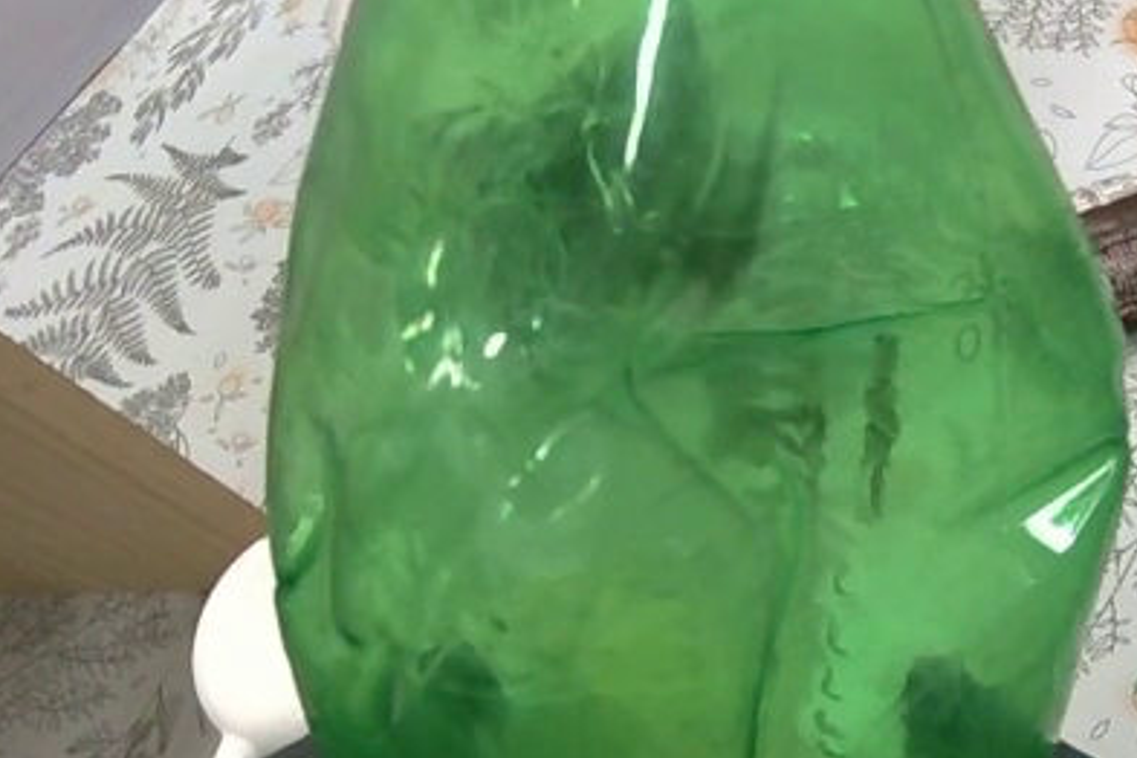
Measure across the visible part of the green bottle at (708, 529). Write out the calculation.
True size ≈ 5.5 cm
Opposite edges: (273, 529), (1115, 529)
Size in pixels = 1115 - 273 = 842 px
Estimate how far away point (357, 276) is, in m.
0.067
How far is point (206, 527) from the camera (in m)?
0.333
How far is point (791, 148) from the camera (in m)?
0.062
